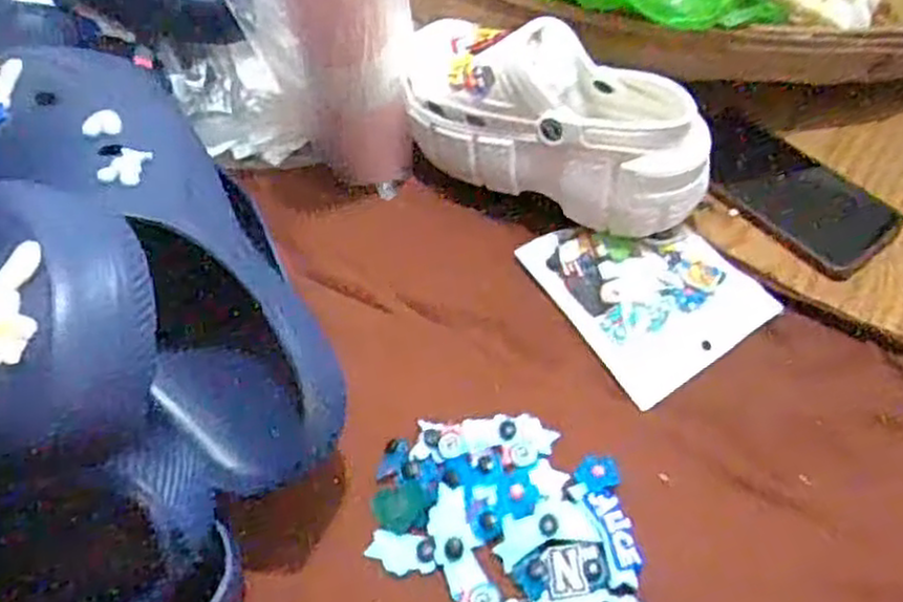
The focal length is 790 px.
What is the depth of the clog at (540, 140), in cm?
55.9
